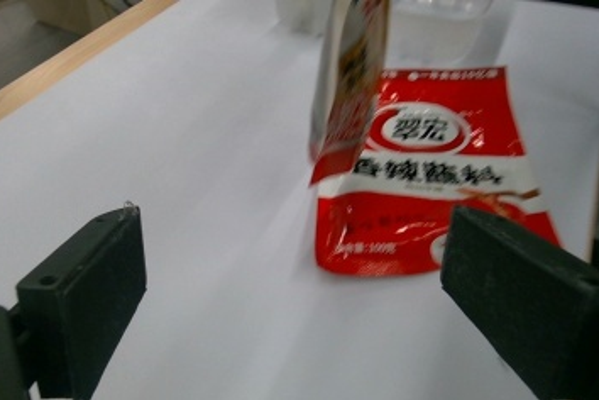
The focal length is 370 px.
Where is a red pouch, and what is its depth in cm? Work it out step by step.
Position in the image: (442, 160)
Opposite edges: (319, 190), (522, 146)
Apparent size = sqrt((522 - 319)^2 + (190 - 146)^2) = 208 px
True size ≈ 16.7 cm
Depth = focal length * true size / apparent size = 370 * 16.7 / 208 = 29.7 cm
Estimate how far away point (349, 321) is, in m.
0.223
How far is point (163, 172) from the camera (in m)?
0.310
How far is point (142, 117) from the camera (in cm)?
35.5
